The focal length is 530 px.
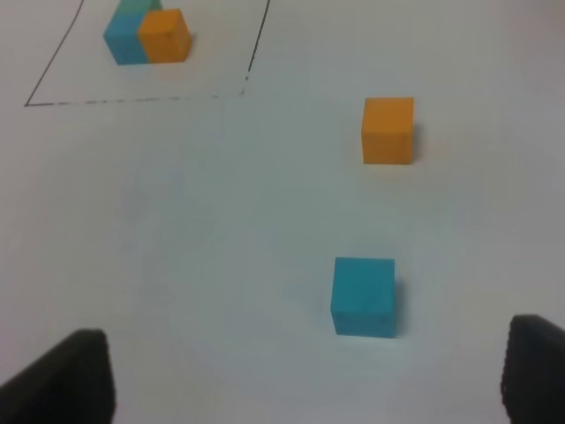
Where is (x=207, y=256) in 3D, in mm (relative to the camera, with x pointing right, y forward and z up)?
(-61, 443, -34)

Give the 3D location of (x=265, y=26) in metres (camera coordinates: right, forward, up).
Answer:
(-0.018, 0.631, 0.223)

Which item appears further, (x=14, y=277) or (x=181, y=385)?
(x=14, y=277)

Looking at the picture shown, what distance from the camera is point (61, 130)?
0.58m

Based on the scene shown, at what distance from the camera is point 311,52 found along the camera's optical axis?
583 millimetres

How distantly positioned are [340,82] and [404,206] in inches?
6.78

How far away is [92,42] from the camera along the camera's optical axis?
67.8 cm

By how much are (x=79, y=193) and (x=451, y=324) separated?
36.0cm

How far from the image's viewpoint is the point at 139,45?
598 millimetres

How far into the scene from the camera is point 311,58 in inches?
22.71

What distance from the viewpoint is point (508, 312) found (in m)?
0.37

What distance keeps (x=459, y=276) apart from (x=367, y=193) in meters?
0.11

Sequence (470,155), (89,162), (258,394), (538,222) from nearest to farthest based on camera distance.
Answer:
(258,394) → (538,222) → (470,155) → (89,162)

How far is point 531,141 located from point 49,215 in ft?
1.43

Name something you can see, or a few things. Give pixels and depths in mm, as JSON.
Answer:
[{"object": "blue block", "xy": [364, 297], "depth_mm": 353}, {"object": "orange block", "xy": [387, 132], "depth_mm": 433}]

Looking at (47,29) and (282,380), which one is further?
(47,29)

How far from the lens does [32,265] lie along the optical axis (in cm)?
47.3

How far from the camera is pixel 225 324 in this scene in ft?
1.32
